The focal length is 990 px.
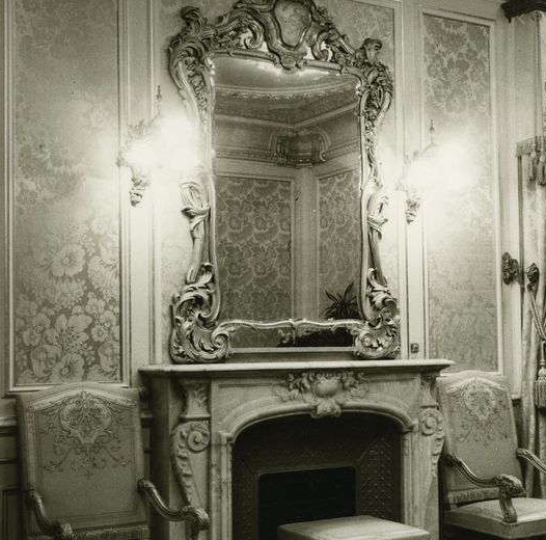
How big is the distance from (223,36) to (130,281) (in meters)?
1.29

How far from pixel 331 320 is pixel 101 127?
4.87 ft

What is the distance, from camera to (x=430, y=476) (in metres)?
4.90

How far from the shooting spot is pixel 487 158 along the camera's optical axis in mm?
5591

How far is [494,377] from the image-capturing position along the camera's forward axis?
5.41 m

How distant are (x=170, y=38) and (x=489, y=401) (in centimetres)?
252

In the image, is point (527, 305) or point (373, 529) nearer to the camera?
point (373, 529)

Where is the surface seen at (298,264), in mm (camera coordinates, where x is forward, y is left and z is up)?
(4943, -128, 28)

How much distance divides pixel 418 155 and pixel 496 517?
193 cm

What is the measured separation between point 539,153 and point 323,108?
132 centimetres

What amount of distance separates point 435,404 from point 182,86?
2.01 metres

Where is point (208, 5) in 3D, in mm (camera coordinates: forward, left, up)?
(4848, 315, 1285)

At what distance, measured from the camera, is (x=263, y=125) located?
4.91m

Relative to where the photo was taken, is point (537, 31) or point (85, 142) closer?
point (85, 142)

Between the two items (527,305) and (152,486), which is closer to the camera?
(152,486)

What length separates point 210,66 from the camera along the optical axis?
15.8 ft

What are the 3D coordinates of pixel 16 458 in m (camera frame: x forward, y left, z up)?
(4.27, 1.11, -0.82)

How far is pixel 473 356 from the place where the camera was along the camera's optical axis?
5468 millimetres

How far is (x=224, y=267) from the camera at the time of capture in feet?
15.7

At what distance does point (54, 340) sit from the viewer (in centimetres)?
439

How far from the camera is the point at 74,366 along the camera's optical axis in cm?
443
